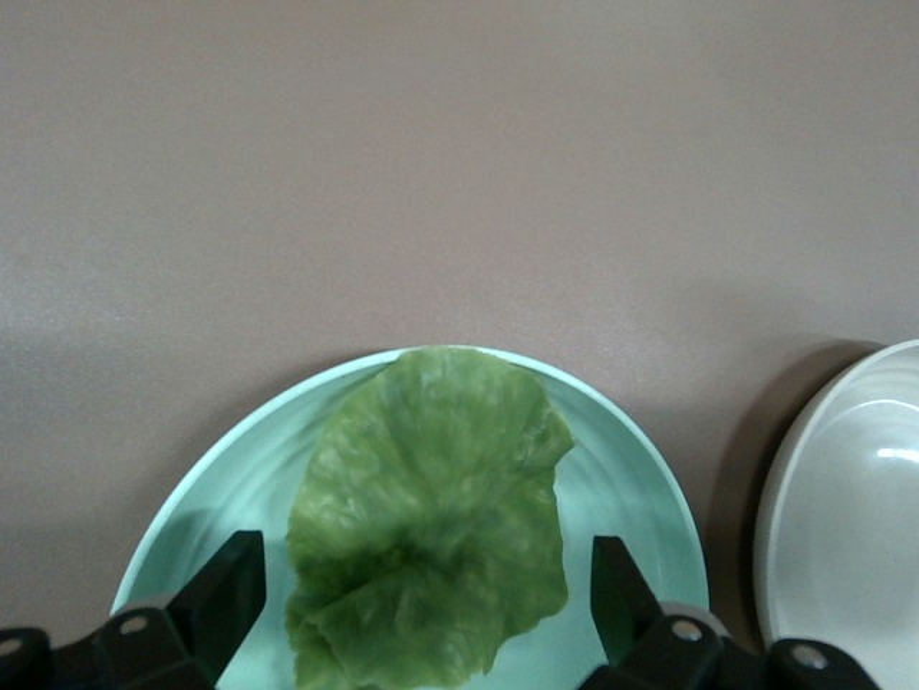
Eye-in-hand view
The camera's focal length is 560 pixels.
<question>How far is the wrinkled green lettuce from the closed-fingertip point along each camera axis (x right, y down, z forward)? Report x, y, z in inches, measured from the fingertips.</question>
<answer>-0.1, -0.1, 0.7</answer>
